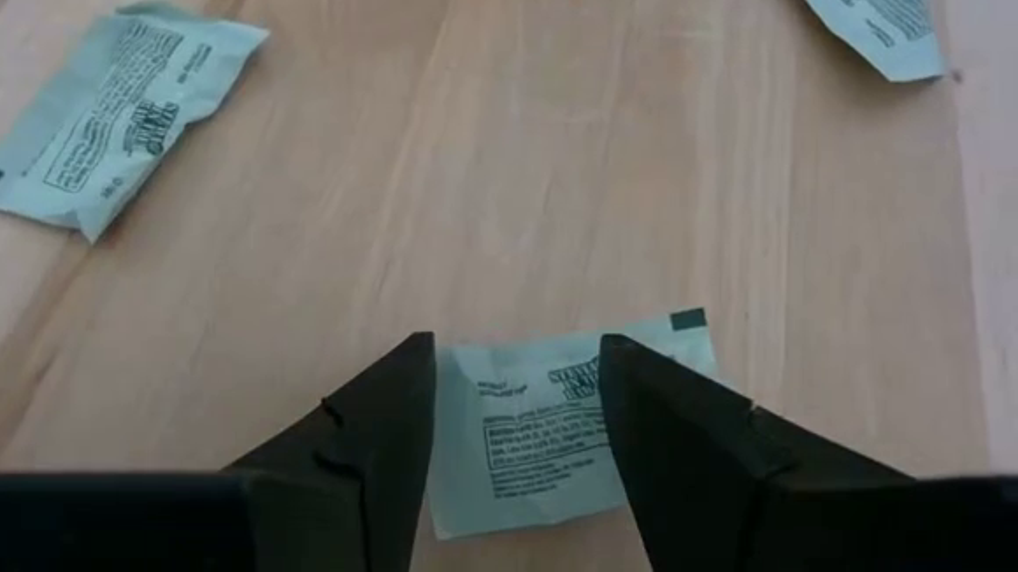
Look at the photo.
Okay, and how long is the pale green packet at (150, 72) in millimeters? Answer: Lengthwise, the pale green packet at (150, 72) comes in at around 55 millimeters.
